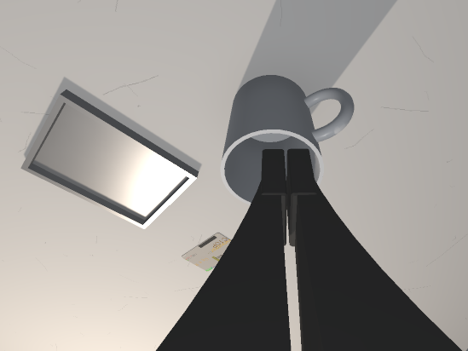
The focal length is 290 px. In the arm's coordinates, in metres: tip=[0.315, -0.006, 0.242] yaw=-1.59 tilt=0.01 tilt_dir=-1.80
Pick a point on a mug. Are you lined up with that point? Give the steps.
Mug: at (280, 115)
Going straight down, the gripper lands at: (272, 23)
Offset right in the picture ≈ 0.003 m
Offset up in the picture ≈ -0.046 m
Picture right, in the arm's axes = (cos(yaw), sin(yaw)) = (cos(-1.59), sin(-1.59)) = (-0.019, -1.000)
Picture up, in the arm's axes = (-sin(yaw), cos(yaw)) = (1.000, -0.019)
Move = offset right × picture right + offset up × picture up = 0.003 × (-0.019, -1.000) + (-0.046) × (1.000, -0.019) = (-0.046, -0.002) m
New position = tip + move = (0.315, -0.006) + (-0.046, -0.002) = (0.269, -0.008) m
Length of the move = √((-0.046)² + (-0.002)²) = 0.046 m
Lined up (within 0.02 m)? 0.046 ≥ 0.02, so no
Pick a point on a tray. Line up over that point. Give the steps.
Tray: at (106, 162)
Going straight down, the gripper lands at: (272, 23)
Offset right in the picture ≈ -0.194 m
Offset up in the picture ≈ -0.145 m
Picture right, in the arm's axes = (cos(yaw), sin(yaw)) = (cos(-1.59), sin(-1.59)) = (-0.019, -1.000)
Picture up, in the arm's axes = (-sin(yaw), cos(yaw)) = (1.000, -0.019)
Move = offset right × picture right + offset up × picture up = -0.194 × (-0.019, -1.000) + (-0.145) × (1.000, -0.019) = (-0.141, 0.197) m
New position = tip + move = (0.315, -0.006) + (-0.141, 0.197) = (0.174, 0.191) m
Length of the move = √((-0.141)² + 0.197²) = 0.242 m
Already lined up (within 0.02 m)? 0.242 ≥ 0.02, so no
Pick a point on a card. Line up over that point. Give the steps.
Card: at (208, 252)
Going straight down, the gripper lands at: (272, 23)
Offset right in the picture ≈ -0.101 m
Offset up in the picture ≈ -0.322 m
Picture right, in the arm's axes = (cos(yaw), sin(yaw)) = (cos(-1.59), sin(-1.59)) = (-0.019, -1.000)
Picture up, in the arm's axes = (-sin(yaw), cos(yaw)) = (1.000, -0.019)
Move = offset right × picture right + offset up × picture up = -0.101 × (-0.019, -1.000) + (-0.322) × (1.000, -0.019) = (-0.320, 0.107) m
New position = tip + move = (0.315, -0.006) + (-0.320, 0.107) = (-0.005, 0.101) m
Length of the move = √((-0.320)² + 0.107²) = 0.337 m
Already lined up (within 0.02 m)? 0.337 ≥ 0.02, so no
